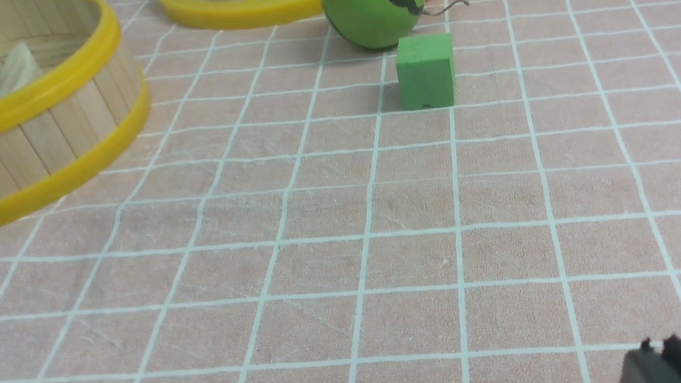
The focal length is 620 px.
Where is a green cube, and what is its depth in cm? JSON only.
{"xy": [427, 70], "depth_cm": 39.0}
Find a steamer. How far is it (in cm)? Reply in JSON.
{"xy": [35, 122], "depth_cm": 35.9}
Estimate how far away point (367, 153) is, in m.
0.382
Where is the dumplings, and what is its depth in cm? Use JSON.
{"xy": [21, 70], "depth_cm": 40.9}
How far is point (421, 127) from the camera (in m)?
0.395
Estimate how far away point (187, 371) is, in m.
0.279
